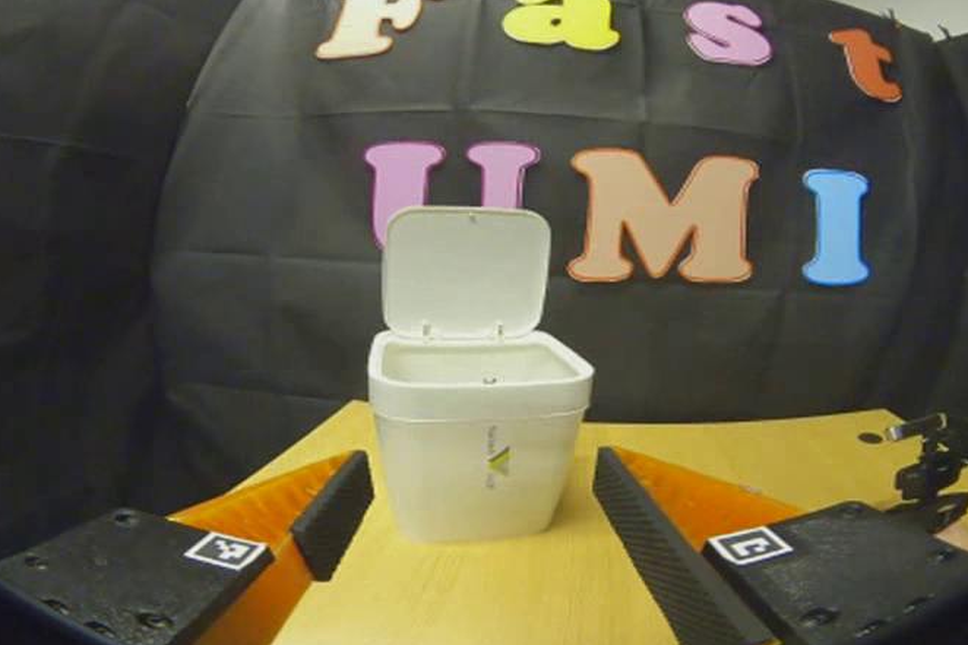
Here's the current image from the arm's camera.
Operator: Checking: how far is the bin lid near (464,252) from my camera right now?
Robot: 51.6 cm
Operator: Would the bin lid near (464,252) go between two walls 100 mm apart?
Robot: no
